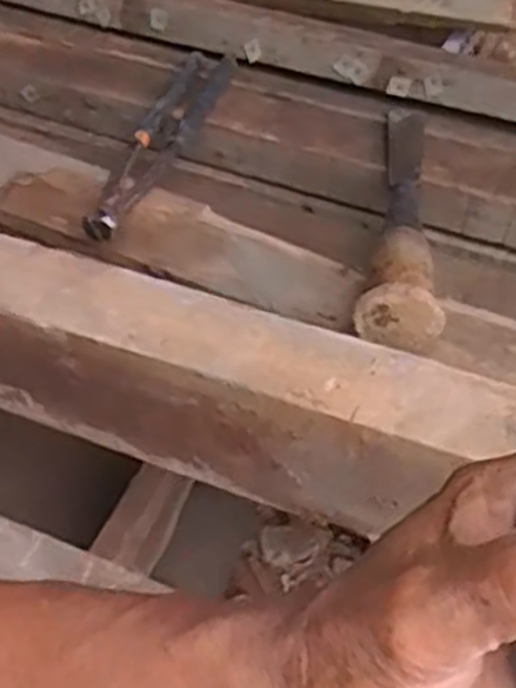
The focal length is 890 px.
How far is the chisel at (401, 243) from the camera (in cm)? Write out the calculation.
Edge pixels: (423, 116), (383, 345)
Physical size ~ 16.1 cm
Size in pixels = sqrt((423 - 383)**2 + (345 - 116)**2) = 232 px
Depth = focal length * physical size / size in pixels = 890 * 16.1 / 232 = 61.8 cm
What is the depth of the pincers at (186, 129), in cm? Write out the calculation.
Edge pixels: (225, 54), (92, 239)
Physical size ~ 17.7 cm
Size in pixels = sqrt((225 - 92)**2 + (239 - 54)**2) = 228 px
Depth = focal length * physical size / size in pixels = 890 * 17.7 / 228 = 69.1 cm
